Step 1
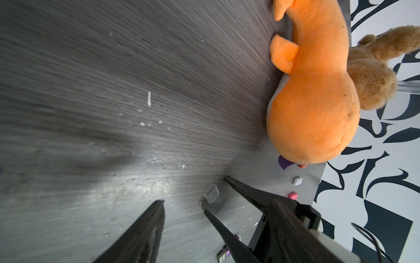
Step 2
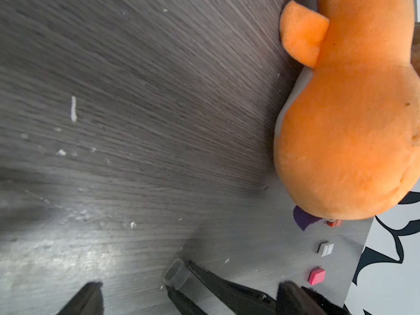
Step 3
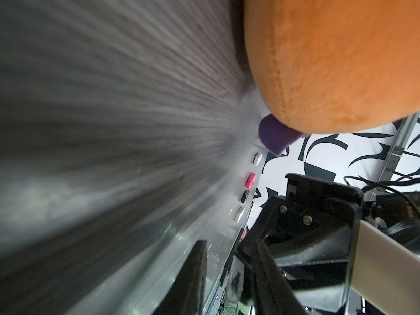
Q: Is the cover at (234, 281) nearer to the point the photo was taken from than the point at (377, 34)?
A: no
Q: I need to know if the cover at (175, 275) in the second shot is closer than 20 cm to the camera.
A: yes
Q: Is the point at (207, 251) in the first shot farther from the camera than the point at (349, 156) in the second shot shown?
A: yes
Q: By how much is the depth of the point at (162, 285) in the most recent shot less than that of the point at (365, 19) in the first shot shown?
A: 32.2 cm
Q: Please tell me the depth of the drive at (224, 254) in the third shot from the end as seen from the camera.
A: 22.4 cm
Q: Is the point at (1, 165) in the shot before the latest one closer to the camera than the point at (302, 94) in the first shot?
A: yes
